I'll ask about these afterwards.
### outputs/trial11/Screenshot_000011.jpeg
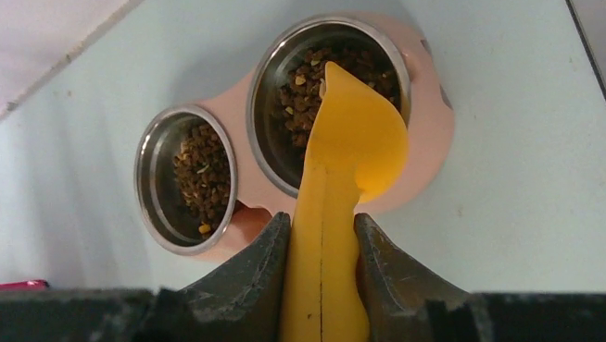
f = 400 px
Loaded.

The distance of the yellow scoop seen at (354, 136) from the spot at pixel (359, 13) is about 14.3 cm.
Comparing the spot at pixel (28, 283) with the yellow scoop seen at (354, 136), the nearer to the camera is the yellow scoop seen at (354, 136).
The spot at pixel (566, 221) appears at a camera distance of 24.4 cm.
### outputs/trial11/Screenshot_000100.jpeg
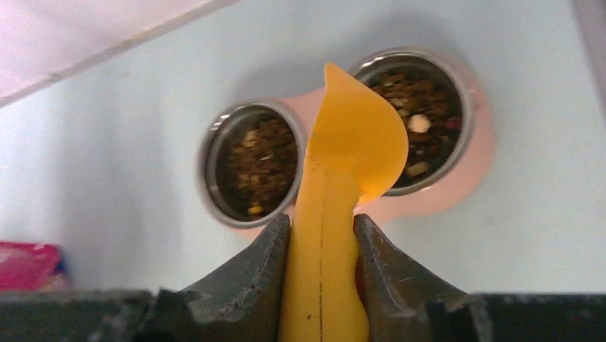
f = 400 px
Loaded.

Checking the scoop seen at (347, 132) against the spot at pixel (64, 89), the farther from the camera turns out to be the spot at pixel (64, 89).
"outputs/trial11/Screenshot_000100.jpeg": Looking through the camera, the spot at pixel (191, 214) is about 49.8 cm away.
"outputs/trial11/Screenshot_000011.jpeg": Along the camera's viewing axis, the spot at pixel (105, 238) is 51.2 cm out.
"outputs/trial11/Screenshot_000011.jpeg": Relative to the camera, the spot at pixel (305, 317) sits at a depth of 9.8 cm.
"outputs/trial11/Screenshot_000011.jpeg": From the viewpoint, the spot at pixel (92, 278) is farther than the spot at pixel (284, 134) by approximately 20.4 cm.
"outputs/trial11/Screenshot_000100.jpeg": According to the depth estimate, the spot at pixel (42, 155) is 66.2 cm from the camera.
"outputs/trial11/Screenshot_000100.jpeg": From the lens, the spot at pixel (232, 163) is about 45.2 cm away.
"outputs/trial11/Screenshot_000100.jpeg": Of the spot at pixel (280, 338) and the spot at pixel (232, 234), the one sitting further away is the spot at pixel (232, 234).
